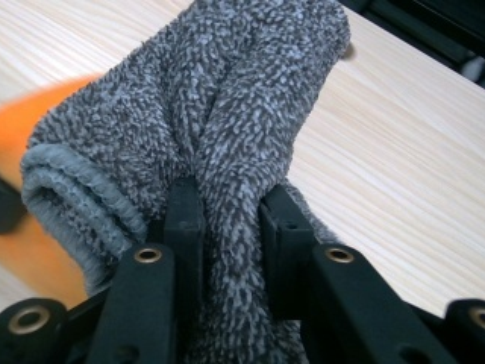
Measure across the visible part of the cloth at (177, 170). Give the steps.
Actual size ~ 7.1 cm
Edge pixels: (28, 150), (274, 183)
Apparent size = sqrt((274 - 28)**2 + (183 - 150)**2) = 248 px
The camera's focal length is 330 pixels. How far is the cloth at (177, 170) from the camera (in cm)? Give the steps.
Distance from the camera = focal length * actual size / apparent size = 330 * 7.1 / 248 = 9.4 cm
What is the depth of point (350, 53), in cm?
37.5
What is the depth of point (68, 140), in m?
0.096
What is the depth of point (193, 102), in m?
0.097
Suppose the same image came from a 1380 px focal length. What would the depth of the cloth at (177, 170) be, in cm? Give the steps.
Distance from the camera = focal length * actual size / apparent size = 1380 * 7.1 / 248 = 39.5 cm
